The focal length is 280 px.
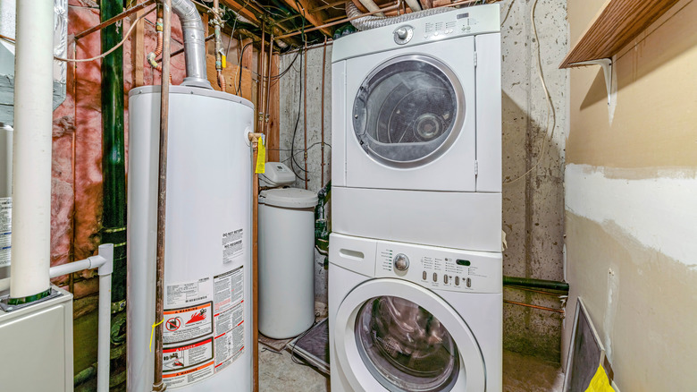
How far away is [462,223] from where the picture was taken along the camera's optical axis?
1115 millimetres

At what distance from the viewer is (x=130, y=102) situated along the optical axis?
101 cm

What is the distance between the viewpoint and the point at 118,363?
131cm

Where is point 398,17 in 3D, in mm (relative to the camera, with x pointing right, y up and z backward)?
(269, 951, -1491)

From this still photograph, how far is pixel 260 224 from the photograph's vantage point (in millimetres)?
1958

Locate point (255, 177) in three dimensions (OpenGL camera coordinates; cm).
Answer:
(-42, 8, -126)

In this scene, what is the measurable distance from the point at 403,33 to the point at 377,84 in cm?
23

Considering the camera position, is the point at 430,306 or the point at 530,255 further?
the point at 530,255

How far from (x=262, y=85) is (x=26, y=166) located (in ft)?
6.16

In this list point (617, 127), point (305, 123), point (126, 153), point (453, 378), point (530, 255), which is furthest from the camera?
point (305, 123)

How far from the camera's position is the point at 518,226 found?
69.4 inches

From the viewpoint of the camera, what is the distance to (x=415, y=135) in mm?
1215

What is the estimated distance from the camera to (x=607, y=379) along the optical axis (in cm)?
82

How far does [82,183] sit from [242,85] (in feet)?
3.66

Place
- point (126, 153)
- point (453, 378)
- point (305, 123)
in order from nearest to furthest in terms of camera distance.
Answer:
point (453, 378)
point (126, 153)
point (305, 123)

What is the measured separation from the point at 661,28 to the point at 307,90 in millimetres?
2084

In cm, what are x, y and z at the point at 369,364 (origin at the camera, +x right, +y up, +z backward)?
(10, -78, -130)

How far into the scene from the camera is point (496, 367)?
1.04 m

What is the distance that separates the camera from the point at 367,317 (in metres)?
1.37

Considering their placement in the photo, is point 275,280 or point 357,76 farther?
point 275,280

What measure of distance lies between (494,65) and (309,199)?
1.33 metres

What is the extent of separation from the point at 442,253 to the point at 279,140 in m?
1.84

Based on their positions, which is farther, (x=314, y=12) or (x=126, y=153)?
(x=314, y=12)
